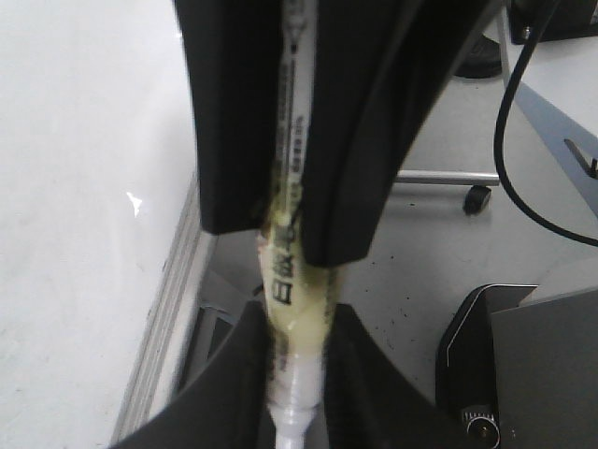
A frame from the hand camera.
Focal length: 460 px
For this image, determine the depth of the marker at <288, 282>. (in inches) 3.5in
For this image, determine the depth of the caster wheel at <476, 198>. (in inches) 38.2in
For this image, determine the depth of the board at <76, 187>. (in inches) 7.7in
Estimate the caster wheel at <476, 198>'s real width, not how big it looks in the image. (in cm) 4.7cm
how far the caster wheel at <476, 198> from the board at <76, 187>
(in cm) 90.4cm
